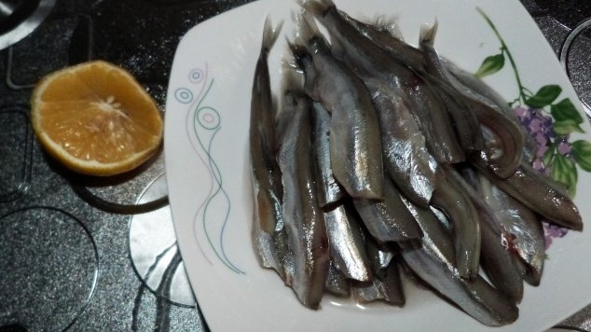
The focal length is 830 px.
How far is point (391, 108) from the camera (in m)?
0.390
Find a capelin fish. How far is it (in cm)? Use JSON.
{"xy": [266, 168], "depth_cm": 40.0}
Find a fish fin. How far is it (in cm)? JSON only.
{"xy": [269, 35], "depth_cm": 42.5}
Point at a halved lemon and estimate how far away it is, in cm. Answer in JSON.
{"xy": [96, 118], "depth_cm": 44.1}
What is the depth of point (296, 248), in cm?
38.5
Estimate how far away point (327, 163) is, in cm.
39.1
